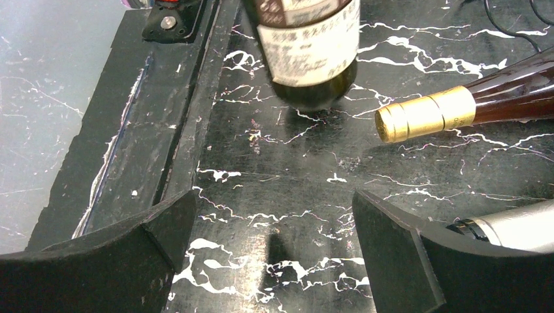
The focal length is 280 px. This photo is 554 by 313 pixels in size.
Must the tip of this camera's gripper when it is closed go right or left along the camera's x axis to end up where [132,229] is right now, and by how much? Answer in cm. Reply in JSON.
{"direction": "left", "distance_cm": 4.5}

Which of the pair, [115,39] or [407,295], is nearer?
[407,295]

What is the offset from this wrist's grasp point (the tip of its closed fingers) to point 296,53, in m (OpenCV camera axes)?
(0.014, -0.086, 0.029)

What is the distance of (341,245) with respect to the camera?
225 mm

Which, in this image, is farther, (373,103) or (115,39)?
(115,39)

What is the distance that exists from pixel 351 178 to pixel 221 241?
0.405 ft

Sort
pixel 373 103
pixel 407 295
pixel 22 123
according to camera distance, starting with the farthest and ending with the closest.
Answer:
pixel 22 123
pixel 373 103
pixel 407 295

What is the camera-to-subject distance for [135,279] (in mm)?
86

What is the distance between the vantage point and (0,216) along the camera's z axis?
29.0cm

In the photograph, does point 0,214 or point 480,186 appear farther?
point 0,214

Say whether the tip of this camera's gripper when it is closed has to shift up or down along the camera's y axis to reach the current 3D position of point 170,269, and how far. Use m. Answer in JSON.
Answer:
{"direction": "down", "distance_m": 0.026}

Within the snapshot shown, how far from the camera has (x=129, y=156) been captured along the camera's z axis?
29.5cm

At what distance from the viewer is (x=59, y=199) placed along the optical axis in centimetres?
28.5

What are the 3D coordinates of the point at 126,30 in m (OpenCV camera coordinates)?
(-0.196, -0.167, 0.364)

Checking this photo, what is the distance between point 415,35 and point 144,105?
299mm

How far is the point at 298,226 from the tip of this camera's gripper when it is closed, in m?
0.097

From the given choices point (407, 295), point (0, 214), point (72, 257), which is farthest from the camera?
point (0, 214)

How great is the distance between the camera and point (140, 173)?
0.287 meters

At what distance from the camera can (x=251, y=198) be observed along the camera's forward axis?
253 mm

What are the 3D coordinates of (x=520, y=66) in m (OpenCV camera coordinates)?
(0.173, -0.067, 0.200)

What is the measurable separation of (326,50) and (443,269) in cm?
14.6

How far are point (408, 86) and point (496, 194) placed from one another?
118 millimetres

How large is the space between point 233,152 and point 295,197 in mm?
75

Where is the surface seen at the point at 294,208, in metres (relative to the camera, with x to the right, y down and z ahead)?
(0.015, 0.042, 0.243)

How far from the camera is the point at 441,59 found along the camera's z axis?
271 millimetres

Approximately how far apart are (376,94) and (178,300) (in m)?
0.253

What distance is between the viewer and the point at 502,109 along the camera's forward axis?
196mm
